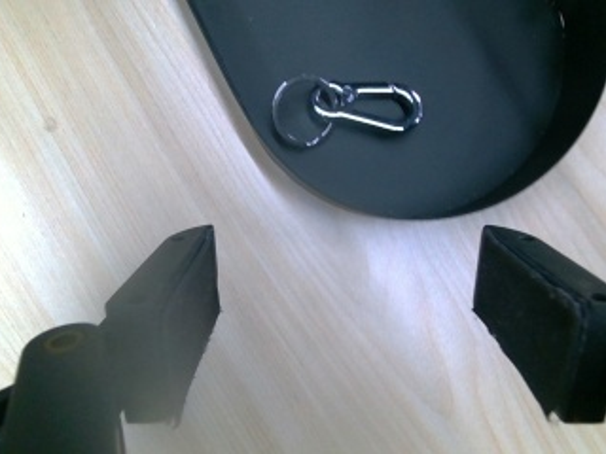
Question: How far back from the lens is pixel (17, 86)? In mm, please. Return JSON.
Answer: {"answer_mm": 184}

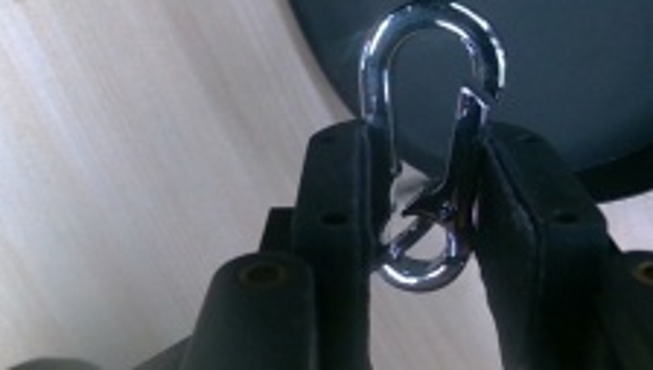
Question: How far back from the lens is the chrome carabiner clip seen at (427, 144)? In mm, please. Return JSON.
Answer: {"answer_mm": 202}

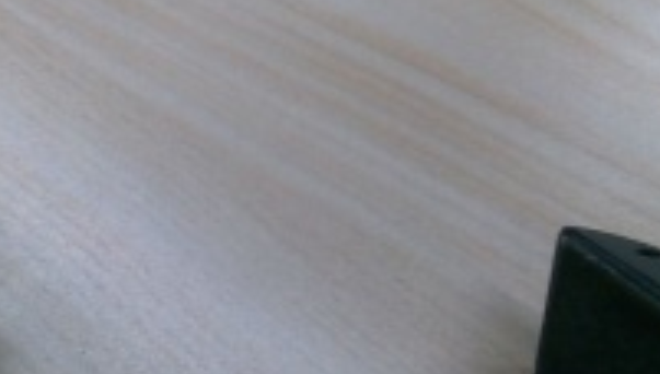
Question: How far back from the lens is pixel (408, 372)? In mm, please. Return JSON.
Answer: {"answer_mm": 106}

